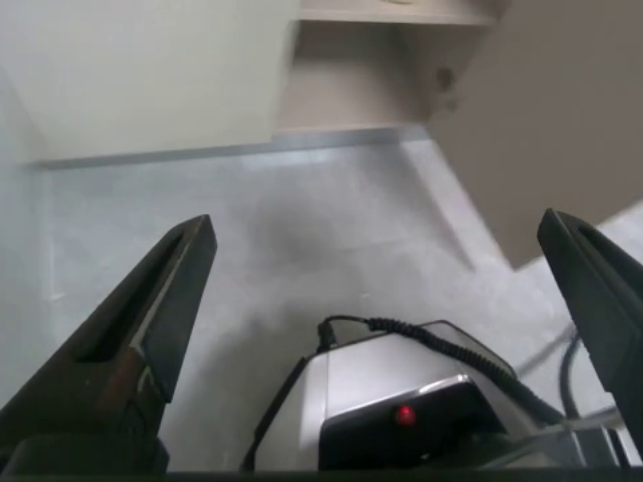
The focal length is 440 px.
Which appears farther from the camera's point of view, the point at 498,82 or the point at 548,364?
the point at 548,364

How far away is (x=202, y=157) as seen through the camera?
3.124 ft

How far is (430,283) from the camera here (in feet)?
3.275

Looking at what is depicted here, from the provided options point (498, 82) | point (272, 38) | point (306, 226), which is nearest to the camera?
point (272, 38)

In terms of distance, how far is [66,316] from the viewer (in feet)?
2.497

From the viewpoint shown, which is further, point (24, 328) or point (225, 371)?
point (225, 371)

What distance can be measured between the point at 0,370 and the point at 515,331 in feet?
3.126

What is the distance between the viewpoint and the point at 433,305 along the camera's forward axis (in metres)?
0.974

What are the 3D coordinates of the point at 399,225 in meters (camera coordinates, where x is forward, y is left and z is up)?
(1.044, -0.189, 0.037)

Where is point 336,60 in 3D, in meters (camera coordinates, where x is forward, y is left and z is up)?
(0.873, -0.032, 0.358)

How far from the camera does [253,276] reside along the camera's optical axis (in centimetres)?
89.3

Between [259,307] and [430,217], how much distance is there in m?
0.483

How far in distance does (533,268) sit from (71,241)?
102.5cm

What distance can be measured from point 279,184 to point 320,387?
524mm

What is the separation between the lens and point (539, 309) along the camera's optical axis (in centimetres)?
103.1

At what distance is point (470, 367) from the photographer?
0.663 metres

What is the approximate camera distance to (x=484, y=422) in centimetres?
64.4

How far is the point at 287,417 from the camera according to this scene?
57.7cm

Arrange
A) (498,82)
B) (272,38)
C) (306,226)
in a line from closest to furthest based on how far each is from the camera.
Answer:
(272,38) < (498,82) < (306,226)

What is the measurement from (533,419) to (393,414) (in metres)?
0.244

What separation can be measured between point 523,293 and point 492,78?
55.8 centimetres

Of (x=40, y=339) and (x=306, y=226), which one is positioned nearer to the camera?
(x=40, y=339)

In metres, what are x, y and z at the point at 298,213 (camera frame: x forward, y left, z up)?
(0.981, 0.050, 0.061)
